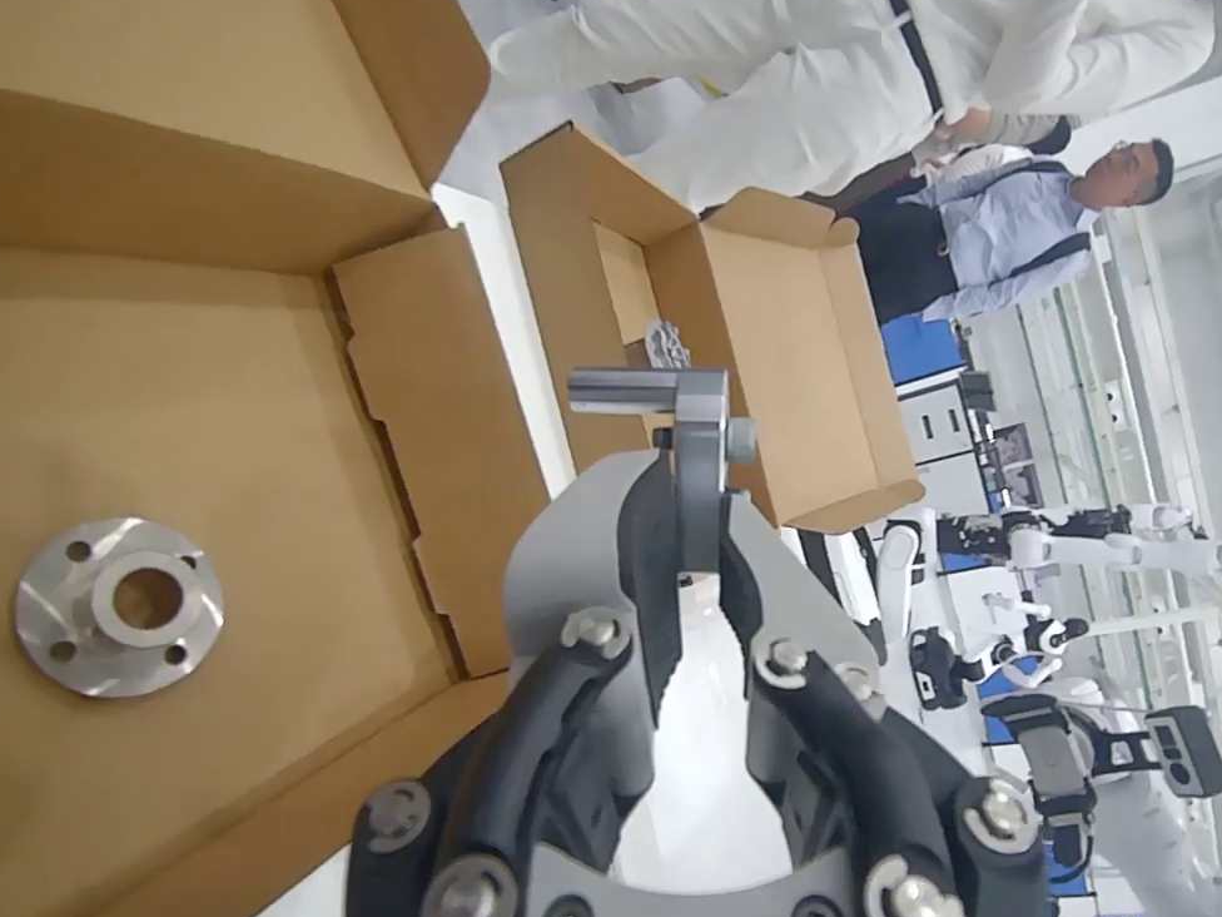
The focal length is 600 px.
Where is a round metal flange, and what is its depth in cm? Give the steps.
Location: (122, 606)
Edges: (118, 519), (118, 697)
Apparent size = 697 - 519 = 178 px
Physical size ≈ 5.6 cm
Depth = focal length * physical size / apparent size = 600 * 5.6 / 178 = 18.9 cm
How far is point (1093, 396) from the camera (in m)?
4.42
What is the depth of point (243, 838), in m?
0.19
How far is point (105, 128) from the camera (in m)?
0.16
